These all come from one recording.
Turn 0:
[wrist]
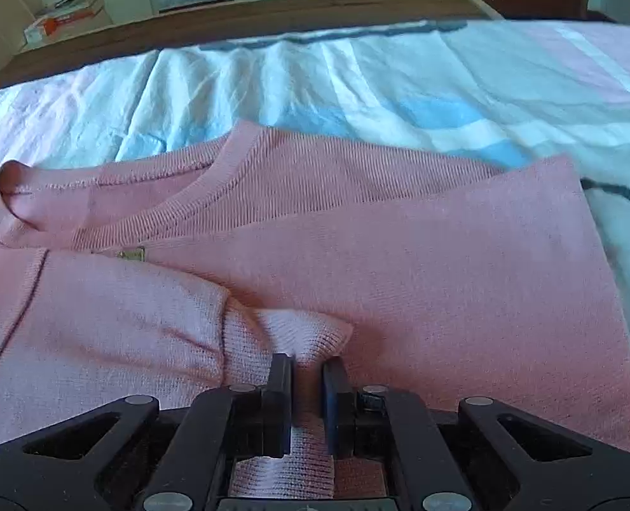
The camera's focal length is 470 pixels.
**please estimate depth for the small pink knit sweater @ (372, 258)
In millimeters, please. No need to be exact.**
201

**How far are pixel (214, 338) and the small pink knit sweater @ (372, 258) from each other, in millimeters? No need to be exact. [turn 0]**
74

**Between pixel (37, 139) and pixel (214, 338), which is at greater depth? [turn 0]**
pixel (37, 139)

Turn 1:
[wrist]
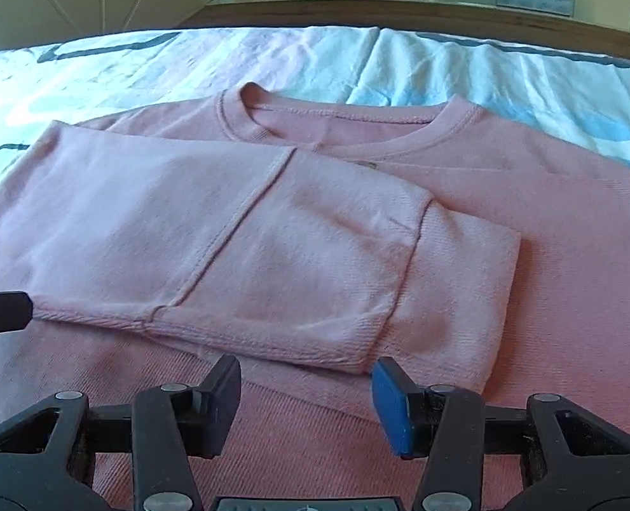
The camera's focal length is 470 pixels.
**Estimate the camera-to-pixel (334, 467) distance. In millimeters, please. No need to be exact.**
170

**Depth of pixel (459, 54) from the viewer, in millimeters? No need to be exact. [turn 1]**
421

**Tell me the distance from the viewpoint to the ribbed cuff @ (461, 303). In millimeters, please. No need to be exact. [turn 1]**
207

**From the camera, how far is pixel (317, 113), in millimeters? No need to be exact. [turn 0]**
300

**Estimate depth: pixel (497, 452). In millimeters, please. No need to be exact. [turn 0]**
68

